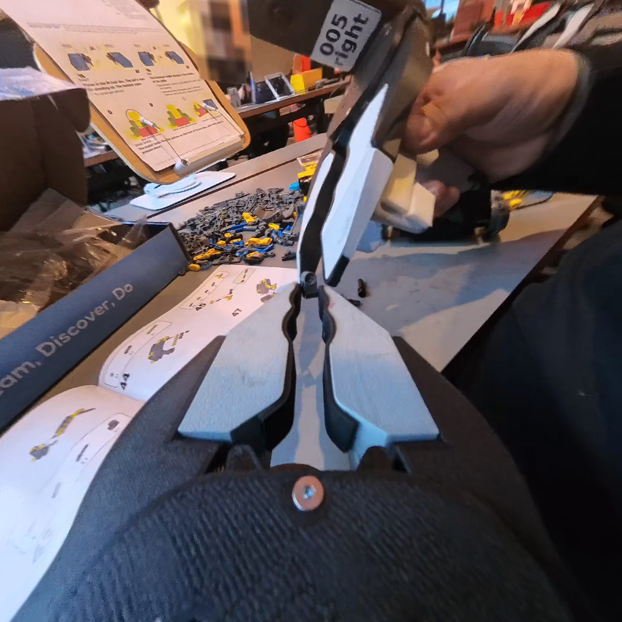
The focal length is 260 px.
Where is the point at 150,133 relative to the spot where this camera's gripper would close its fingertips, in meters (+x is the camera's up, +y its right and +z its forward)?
(0.301, -0.286, 0.312)

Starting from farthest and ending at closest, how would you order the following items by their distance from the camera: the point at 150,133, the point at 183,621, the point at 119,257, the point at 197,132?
the point at 197,132 → the point at 150,133 → the point at 119,257 → the point at 183,621

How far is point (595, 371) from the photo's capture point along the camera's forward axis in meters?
0.109

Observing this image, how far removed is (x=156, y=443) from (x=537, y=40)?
1035mm

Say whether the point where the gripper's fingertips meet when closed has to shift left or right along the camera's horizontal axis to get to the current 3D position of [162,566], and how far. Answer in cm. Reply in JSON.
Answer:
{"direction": "left", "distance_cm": 2.3}

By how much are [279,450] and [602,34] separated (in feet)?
3.391

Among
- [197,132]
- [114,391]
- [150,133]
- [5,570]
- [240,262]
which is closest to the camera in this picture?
[5,570]

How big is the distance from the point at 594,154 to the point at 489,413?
18.8 centimetres

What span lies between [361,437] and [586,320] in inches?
5.27

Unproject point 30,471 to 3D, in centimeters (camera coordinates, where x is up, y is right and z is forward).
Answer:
(-9.2, -16.1, 15.0)

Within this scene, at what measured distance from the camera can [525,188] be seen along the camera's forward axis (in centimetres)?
20.5

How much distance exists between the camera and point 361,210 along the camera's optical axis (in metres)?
0.124

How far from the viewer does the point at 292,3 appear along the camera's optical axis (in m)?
0.142

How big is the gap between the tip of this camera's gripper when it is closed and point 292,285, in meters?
0.026

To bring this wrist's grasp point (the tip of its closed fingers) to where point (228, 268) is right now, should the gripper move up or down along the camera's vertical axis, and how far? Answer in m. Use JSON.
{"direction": "up", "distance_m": 0.037}

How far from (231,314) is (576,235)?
795 millimetres

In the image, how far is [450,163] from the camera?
0.612 ft

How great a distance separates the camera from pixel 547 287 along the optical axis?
0.161 metres

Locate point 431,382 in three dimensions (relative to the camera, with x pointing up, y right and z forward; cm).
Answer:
(-2.1, 3.6, 7.7)

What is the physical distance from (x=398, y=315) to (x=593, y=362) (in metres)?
0.118

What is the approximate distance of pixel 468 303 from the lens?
21.3 centimetres

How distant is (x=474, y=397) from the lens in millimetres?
160

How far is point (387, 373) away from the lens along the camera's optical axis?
0.081 metres

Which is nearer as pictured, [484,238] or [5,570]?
[5,570]

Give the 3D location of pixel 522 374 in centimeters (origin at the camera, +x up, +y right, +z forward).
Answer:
(-3.3, 11.1, 13.8)

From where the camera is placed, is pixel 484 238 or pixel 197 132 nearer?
pixel 484 238

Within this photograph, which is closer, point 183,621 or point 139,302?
point 183,621
